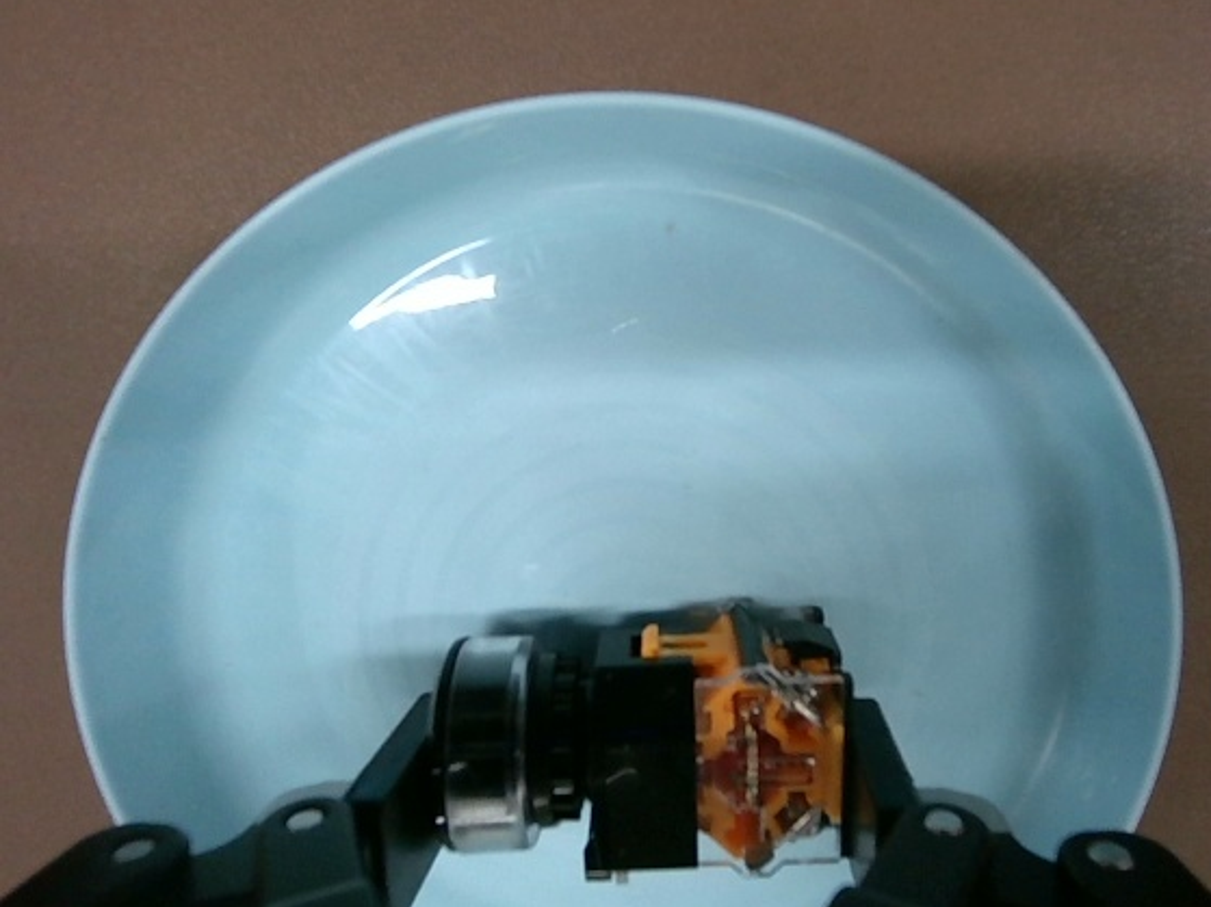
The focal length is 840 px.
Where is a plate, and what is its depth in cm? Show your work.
Position in the image: (586, 351)
Edge pixels: (86, 469), (1158, 474)
Size in pixels = sqrt((1158 - 86)^2 + (474 - 469)^2) = 1072 px
True size: about 17.6 cm
Distance = focal length * true size / size in pixels = 840 * 17.6 / 1072 = 13.8 cm
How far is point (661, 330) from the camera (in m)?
0.14
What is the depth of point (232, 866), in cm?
10.8
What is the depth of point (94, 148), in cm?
14.2
